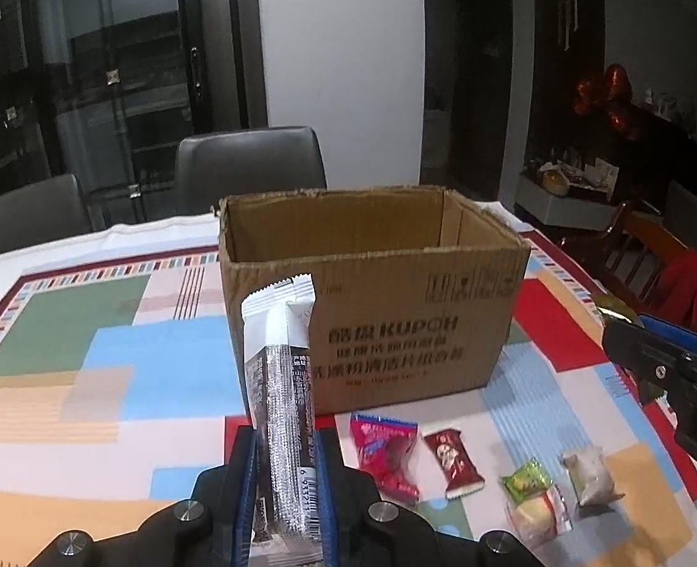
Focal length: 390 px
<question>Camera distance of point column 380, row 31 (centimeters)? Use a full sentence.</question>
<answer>Point column 380, row 31 sits 119.2 centimeters from the camera.</answer>
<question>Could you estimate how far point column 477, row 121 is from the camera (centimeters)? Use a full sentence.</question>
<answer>The range from the camera to point column 477, row 121 is 296.7 centimeters.</answer>
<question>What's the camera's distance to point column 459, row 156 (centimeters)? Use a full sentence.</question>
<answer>The depth of point column 459, row 156 is 336.5 centimeters.</answer>
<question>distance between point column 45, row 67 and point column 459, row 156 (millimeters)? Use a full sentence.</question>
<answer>Going straight from point column 45, row 67 to point column 459, row 156 covers 3209 millimeters.</answer>
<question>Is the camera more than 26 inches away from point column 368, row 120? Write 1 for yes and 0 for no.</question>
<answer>1</answer>
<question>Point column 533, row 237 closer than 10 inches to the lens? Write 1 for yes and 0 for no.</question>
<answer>0</answer>
